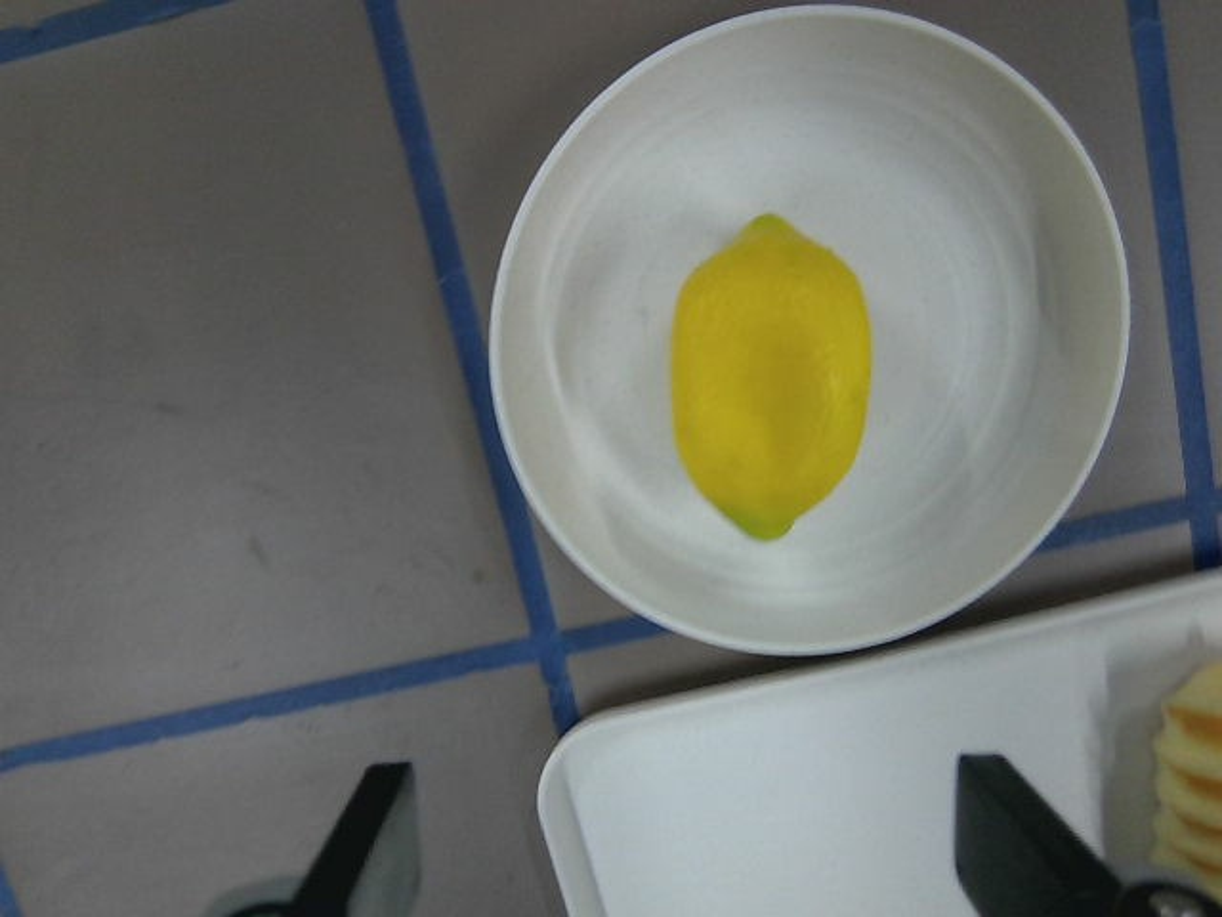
Can the hand, opened 130 mm, get around the lemon @ <770, 335>? Answer yes or no.
Answer:
Yes
Actual length of the lemon @ <770, 335>, please. [millimetres]
Answer:
Roughly 105 mm
Not the pixel distance, the real one: how far is the lemon @ <770, 335> from the bowl @ <867, 125>, in millimetres?
Answer:
Roughly 92 mm
